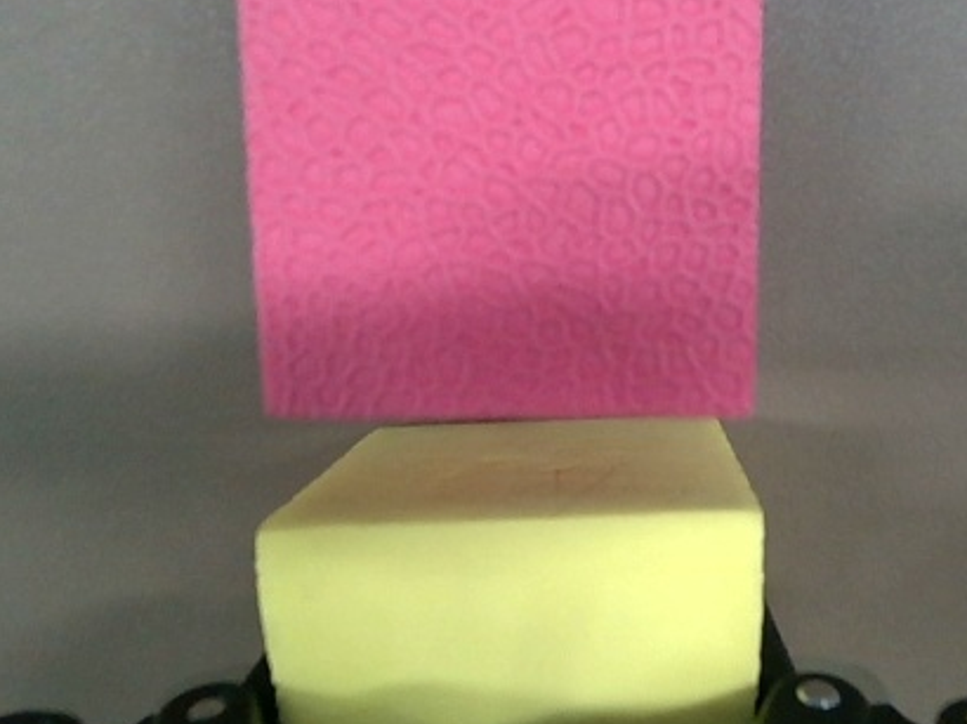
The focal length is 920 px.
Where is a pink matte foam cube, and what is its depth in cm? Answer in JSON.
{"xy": [503, 109], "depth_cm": 11.2}
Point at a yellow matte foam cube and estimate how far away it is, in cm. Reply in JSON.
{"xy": [512, 607], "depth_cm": 10.7}
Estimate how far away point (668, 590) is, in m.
0.107
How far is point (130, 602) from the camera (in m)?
0.170
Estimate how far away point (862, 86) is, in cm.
16.2
